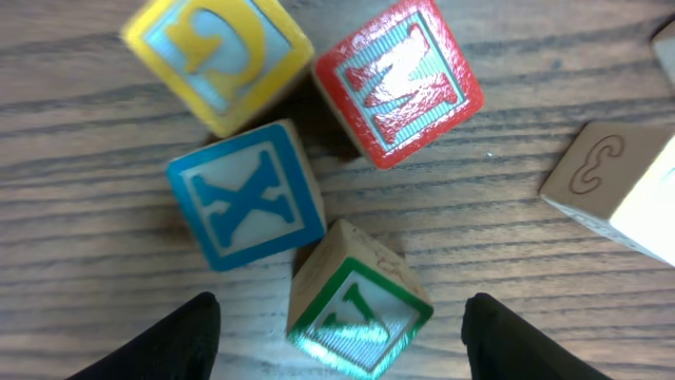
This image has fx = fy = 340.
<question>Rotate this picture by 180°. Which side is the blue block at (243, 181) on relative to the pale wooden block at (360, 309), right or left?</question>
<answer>right</answer>
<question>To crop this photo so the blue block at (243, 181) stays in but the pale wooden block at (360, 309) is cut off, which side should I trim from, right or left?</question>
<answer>right</answer>
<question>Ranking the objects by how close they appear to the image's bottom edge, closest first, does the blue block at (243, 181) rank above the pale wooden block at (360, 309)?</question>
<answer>no</answer>
